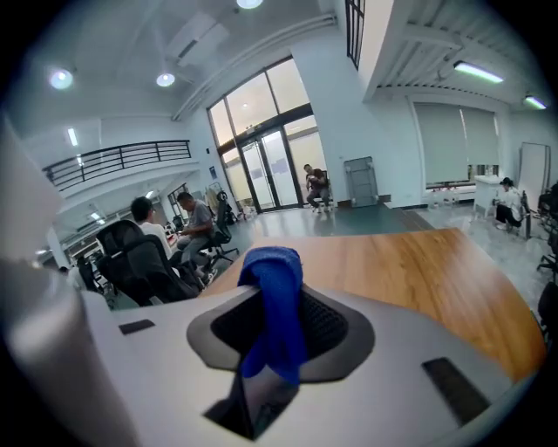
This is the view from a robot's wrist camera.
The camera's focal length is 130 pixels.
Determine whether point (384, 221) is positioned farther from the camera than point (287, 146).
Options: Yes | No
No
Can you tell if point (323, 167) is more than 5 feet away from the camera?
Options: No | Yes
Yes
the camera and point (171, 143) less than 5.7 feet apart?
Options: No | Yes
No
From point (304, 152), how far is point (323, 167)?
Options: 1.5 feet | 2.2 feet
2.2 feet
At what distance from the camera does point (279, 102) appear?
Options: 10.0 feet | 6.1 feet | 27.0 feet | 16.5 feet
10.0 feet
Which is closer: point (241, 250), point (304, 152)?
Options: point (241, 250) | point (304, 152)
point (241, 250)
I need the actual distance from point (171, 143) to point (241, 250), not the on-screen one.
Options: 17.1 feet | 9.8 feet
17.1 feet
